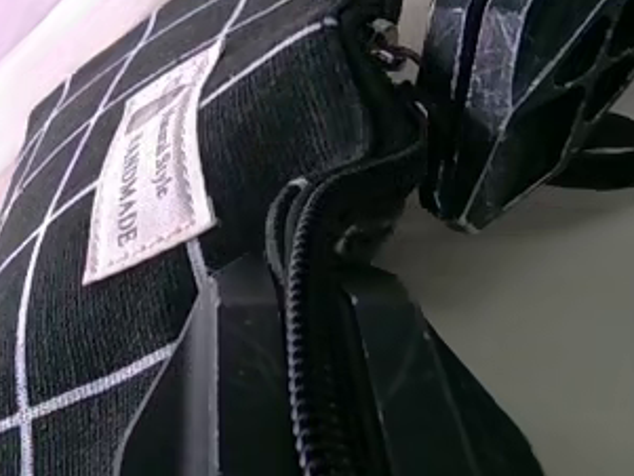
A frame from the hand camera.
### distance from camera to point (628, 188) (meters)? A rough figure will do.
0.16 meters

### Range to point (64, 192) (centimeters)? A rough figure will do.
15 centimeters

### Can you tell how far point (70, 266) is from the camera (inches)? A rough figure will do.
5 inches

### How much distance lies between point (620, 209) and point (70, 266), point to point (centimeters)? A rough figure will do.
10 centimeters

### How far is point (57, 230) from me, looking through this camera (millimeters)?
140 millimeters

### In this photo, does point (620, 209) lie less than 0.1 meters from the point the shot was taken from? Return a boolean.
False

